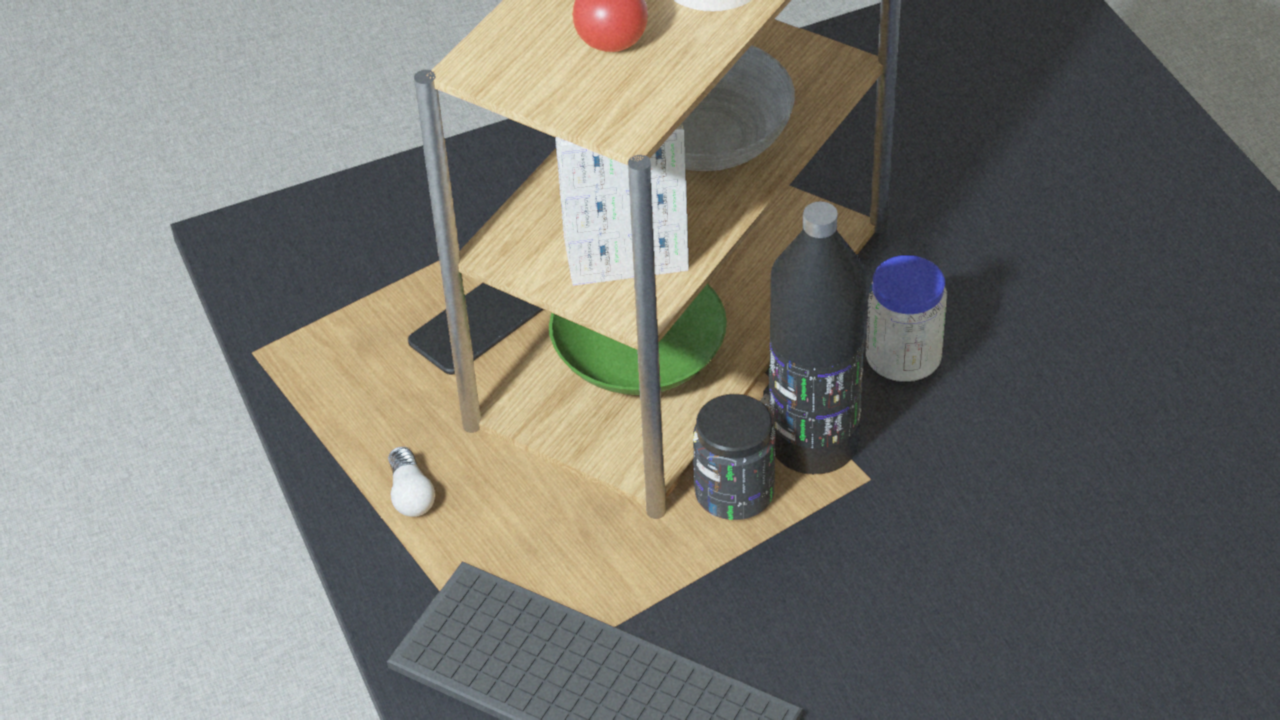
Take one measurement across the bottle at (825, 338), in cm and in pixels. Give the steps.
Physical span ≈ 8.6 cm
Edges: (770, 338), (863, 338)
Span in pixels = 863 - 770 = 93 px
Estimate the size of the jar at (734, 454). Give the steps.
Physical span ≈ 12.2 cm
Edges: (734, 394), (734, 519)
Span in pixels = 519 - 394 = 125 px
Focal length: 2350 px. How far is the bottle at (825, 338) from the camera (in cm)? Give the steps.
Distance = focal length × physical span / span in pixels = 2350 × 8.6 / 93 = 217.3 cm
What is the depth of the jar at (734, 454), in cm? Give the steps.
Distance = focal length × physical span / span in pixels = 2350 × 12.2 / 125 = 229.4 cm
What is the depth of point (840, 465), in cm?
229.1
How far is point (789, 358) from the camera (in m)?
2.181
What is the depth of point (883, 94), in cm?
237.0
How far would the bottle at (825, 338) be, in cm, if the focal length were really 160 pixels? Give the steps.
Distance = focal length × physical span / span in pixels = 160 × 8.6 / 93 = 14.8 cm
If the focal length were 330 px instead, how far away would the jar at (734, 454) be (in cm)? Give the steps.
Distance = focal length × physical span / span in pixels = 330 × 12.2 / 125 = 32.2 cm
